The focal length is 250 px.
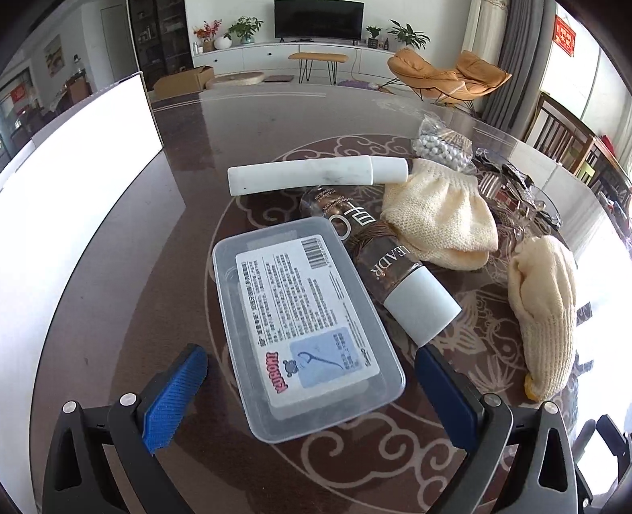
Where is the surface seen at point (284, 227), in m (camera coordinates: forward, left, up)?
(0.112, 0.014, 0.013)

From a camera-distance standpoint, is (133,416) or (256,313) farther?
(256,313)

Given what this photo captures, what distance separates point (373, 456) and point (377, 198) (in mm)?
164

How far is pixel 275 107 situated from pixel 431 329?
12.28 inches

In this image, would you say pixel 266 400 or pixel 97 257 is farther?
pixel 97 257

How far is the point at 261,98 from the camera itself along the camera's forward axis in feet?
1.004

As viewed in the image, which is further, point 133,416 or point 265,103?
point 265,103

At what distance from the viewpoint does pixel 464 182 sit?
0.142 meters

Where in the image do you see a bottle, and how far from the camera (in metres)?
[391,269], 0.108 metres

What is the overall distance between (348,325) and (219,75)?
305.4 centimetres

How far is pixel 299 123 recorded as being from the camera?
0.250 metres

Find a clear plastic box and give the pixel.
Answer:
[303, 326]

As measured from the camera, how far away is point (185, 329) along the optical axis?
11.3 cm

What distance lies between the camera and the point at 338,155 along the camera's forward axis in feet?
0.687

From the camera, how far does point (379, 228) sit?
122 millimetres

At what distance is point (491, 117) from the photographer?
1709 mm

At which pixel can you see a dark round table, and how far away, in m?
(114,302), 0.118 m

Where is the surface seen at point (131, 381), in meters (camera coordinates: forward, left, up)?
(0.092, 0.100, -0.065)

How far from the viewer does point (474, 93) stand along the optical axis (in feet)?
3.898

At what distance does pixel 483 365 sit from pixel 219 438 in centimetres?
14.4

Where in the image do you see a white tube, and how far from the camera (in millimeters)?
[315, 179], 144 millimeters
